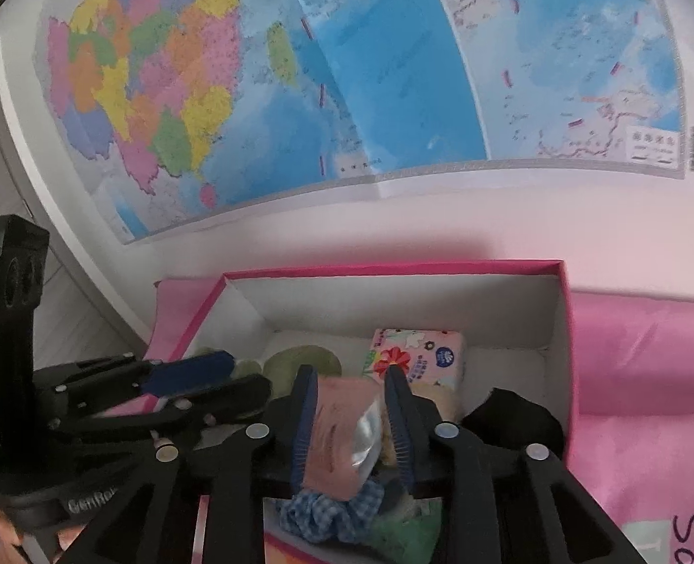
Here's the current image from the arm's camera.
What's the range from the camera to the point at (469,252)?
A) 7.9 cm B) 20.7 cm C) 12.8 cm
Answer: B)
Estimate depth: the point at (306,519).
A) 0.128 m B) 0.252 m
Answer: A)
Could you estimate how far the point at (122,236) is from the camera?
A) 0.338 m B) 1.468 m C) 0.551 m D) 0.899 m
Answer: C)
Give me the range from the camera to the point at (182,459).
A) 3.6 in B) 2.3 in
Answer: B)
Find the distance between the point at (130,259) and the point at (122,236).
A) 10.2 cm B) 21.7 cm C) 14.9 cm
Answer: A)
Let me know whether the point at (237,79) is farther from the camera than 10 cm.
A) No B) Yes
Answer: B)
